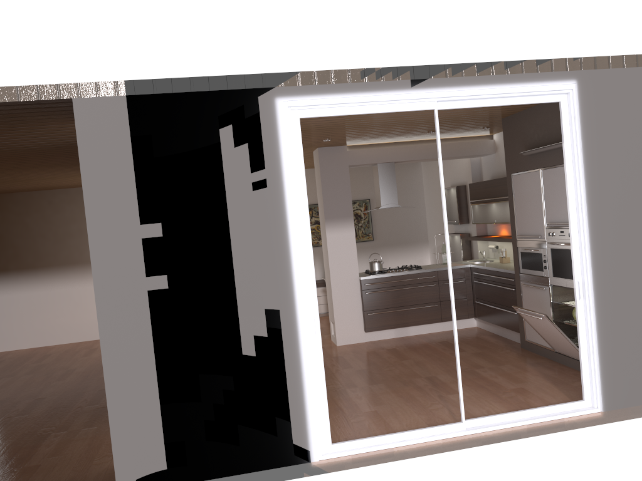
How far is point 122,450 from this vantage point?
3.79 meters

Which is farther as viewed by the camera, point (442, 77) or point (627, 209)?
point (627, 209)

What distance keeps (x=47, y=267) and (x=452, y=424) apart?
26.1ft

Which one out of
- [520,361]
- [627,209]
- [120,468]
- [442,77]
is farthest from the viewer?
[520,361]

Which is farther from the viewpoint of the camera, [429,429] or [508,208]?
[508,208]

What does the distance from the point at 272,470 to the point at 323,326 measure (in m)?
5.08

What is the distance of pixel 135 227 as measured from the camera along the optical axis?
3771 millimetres

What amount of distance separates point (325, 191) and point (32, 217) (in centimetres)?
546

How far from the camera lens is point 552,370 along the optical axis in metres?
5.60

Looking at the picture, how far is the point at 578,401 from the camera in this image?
445 cm

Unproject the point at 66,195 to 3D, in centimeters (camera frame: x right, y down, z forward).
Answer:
(-443, -78, 969)

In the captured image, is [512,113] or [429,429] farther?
[512,113]

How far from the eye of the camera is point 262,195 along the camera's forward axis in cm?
391

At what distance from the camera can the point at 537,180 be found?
5889 mm

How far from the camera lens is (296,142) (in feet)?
13.1

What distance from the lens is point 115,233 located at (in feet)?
12.3

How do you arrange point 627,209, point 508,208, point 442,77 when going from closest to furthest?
point 442,77
point 627,209
point 508,208

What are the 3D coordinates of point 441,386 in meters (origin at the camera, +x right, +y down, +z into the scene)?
(1.18, 1.43, 5.45)

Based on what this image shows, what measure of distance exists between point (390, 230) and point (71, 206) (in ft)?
19.0

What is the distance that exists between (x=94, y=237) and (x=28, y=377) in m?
4.85

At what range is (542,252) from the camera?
5921mm

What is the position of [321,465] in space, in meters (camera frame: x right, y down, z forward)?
(0.00, 1.63, 4.03)

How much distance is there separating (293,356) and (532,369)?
2966 millimetres
